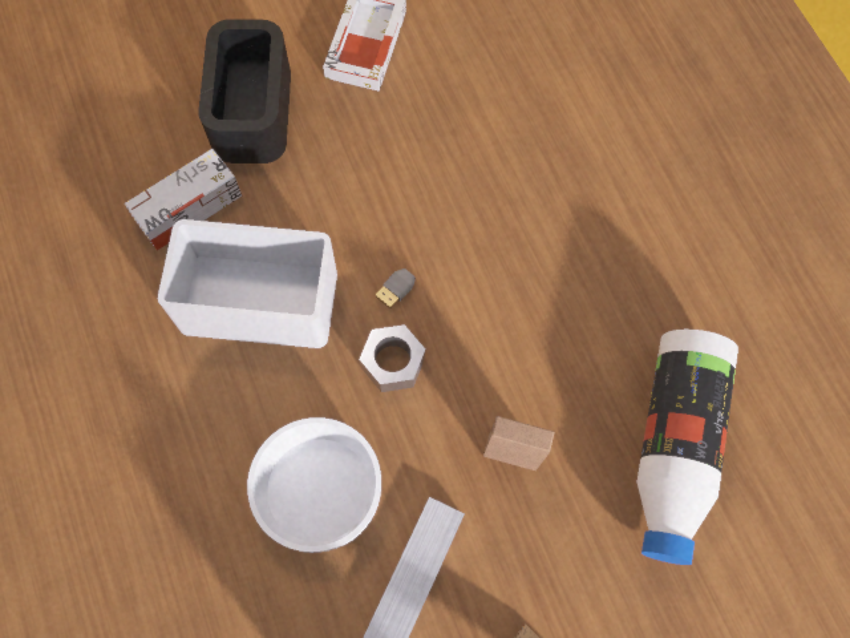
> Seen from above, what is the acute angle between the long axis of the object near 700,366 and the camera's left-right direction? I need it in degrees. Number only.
76
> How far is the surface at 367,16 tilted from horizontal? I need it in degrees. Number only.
0
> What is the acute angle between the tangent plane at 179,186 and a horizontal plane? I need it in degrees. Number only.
0
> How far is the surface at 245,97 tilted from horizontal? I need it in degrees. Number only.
0
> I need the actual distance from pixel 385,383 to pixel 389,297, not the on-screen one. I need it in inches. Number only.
2.7
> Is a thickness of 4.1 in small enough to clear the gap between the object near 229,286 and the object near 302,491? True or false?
false
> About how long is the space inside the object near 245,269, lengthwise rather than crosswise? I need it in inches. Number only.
3.8
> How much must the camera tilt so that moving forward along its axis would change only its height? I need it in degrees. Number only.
20
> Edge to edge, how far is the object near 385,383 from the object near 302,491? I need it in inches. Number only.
1.4
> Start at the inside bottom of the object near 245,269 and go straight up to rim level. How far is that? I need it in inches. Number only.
2.0
